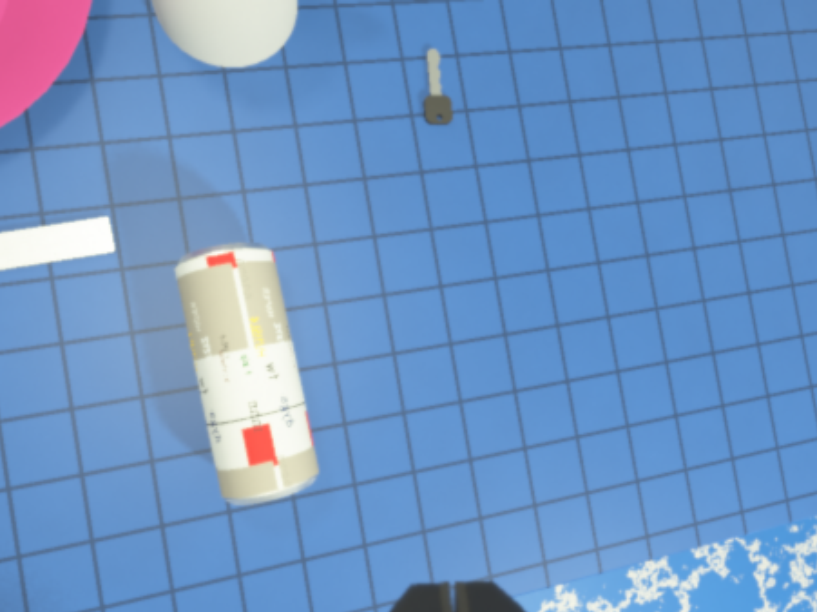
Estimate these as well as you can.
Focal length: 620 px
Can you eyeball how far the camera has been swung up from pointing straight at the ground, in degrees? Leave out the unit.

13

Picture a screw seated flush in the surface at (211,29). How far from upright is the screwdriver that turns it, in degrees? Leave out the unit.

90

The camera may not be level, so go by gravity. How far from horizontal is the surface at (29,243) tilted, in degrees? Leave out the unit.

0

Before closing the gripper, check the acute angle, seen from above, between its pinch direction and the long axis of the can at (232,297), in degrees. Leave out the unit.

79

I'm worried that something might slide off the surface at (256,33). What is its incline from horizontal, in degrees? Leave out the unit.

90

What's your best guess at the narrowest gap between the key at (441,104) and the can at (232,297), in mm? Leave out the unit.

134

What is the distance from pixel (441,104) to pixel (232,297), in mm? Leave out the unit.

188

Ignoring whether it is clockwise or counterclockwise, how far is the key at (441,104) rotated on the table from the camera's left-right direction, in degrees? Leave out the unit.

85

